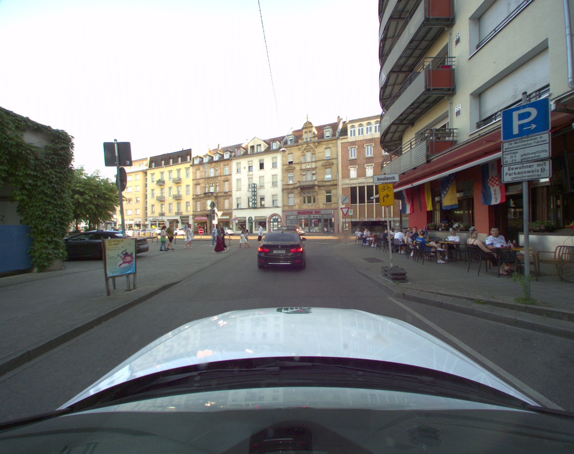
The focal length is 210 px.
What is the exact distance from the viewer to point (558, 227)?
624 centimetres

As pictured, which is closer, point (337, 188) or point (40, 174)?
point (40, 174)

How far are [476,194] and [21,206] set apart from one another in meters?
16.5

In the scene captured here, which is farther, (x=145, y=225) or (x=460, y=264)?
(x=145, y=225)

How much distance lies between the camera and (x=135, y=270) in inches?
211

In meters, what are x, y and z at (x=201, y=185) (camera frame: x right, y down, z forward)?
(-20.59, -9.13, 49.26)

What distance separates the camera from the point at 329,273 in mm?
7076

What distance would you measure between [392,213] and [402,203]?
2318cm

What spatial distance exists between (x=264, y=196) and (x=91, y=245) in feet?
112

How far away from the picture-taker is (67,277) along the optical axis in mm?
6571

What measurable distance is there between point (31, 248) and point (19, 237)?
0.47 meters

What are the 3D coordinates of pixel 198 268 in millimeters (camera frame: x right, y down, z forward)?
(-3634, 1654, 8426)

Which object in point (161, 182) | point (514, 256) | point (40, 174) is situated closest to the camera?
point (514, 256)

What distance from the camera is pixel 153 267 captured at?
8.57m

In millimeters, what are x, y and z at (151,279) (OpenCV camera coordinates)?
(-4231, 1602, 6519)

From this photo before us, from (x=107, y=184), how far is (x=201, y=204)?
2854 cm

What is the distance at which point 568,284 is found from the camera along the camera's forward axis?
480 cm

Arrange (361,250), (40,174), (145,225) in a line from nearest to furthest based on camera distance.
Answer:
(40,174) → (361,250) → (145,225)

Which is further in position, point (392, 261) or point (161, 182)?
point (161, 182)

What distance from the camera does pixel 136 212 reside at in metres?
58.7

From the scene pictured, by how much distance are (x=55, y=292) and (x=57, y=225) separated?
4.15 metres

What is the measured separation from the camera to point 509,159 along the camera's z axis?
4.08 metres

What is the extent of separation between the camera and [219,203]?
1855 inches
